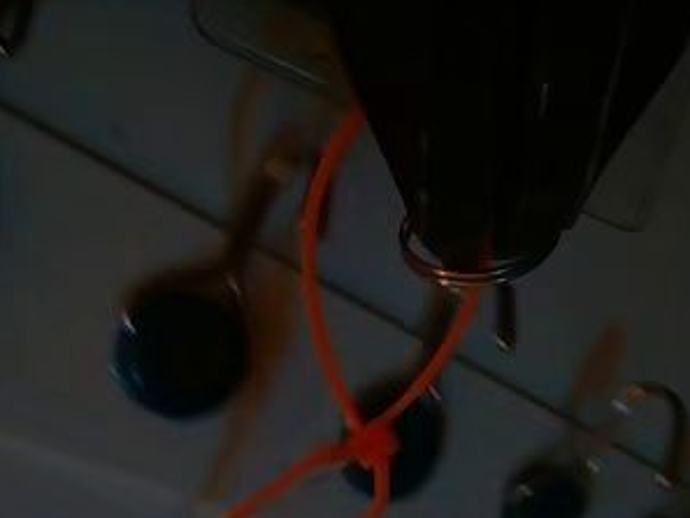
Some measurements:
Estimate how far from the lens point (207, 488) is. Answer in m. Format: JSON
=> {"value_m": 0.179}
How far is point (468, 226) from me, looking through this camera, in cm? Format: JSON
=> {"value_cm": 10.0}
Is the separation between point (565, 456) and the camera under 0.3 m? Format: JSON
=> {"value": true}
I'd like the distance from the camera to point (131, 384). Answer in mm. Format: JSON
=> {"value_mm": 170}
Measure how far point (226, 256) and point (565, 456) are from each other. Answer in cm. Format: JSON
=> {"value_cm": 10.4}
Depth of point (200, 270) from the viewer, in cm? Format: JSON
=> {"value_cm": 17.1}
